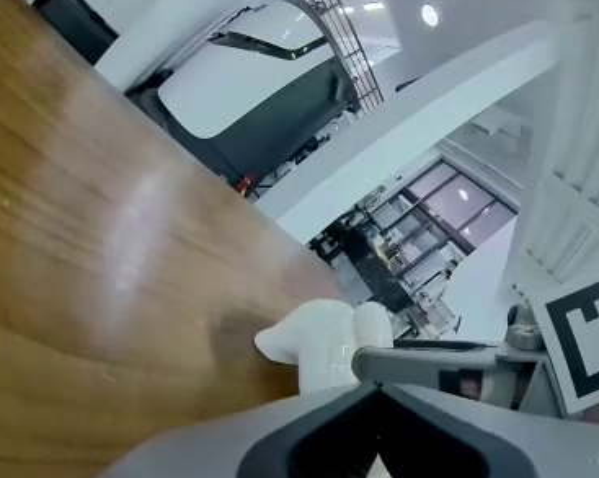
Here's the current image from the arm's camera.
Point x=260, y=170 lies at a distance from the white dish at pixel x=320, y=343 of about 126 centimetres.
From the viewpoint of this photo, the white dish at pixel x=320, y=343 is 18 centimetres away.
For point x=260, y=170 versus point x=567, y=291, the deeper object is point x=260, y=170.
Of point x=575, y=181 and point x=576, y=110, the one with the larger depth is point x=575, y=181.
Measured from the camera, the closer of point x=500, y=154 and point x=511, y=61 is point x=511, y=61.
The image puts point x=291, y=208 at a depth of 102 centimetres.
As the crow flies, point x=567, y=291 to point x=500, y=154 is 668 centimetres.
